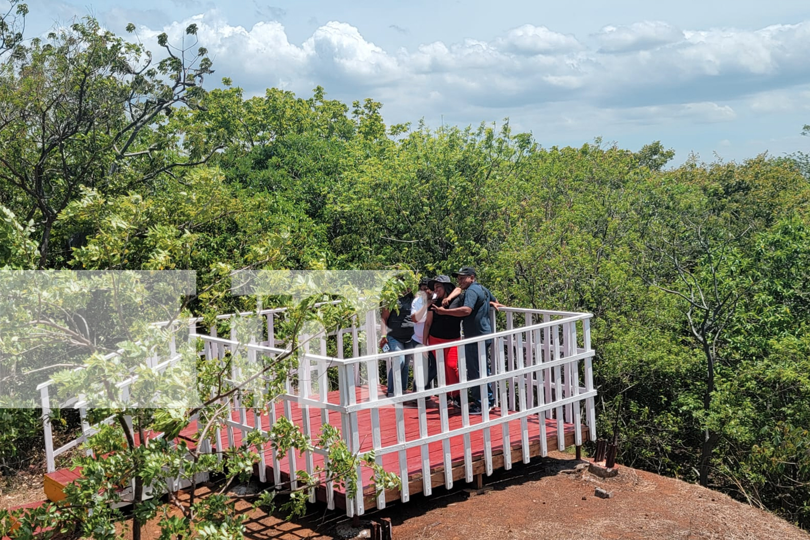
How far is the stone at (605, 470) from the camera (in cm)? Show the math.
Edge pixels: (588, 467), (617, 474)
Physical size ≈ 32.0 cm
Apparent size = √((617 − 588)² + (474 − 467)²) = 30 px
Focal length ≈ 750 px
Depth = focal length × physical size ÷ apparent size = 750 × 32.0 ÷ 30 = 800.0 cm
